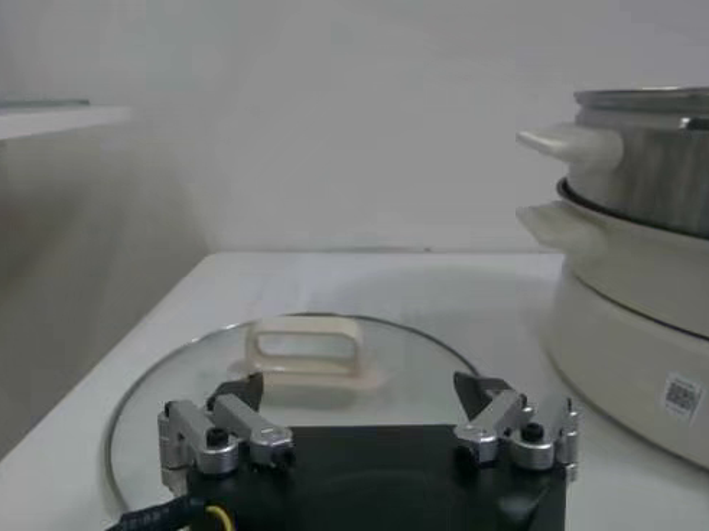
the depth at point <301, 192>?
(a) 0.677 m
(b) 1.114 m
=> a
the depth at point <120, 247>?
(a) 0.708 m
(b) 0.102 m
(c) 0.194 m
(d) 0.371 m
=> a
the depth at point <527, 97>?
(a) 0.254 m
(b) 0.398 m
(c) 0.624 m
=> c
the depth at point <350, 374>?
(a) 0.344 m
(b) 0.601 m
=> a
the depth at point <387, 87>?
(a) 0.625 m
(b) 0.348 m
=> a
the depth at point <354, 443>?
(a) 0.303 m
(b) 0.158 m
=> b
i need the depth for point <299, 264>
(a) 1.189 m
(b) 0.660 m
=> b
